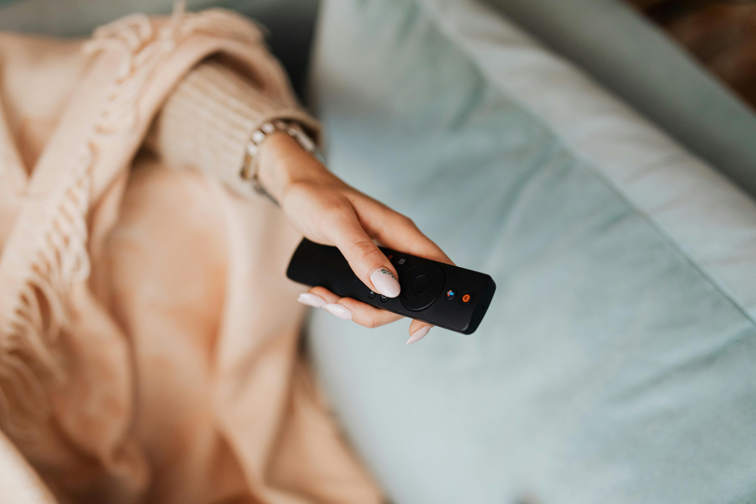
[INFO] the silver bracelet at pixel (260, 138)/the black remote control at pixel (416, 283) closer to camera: The black remote control
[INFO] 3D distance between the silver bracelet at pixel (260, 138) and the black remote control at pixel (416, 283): 223 mm
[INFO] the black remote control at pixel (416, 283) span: 116 mm
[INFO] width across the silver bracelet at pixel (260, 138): 64 mm
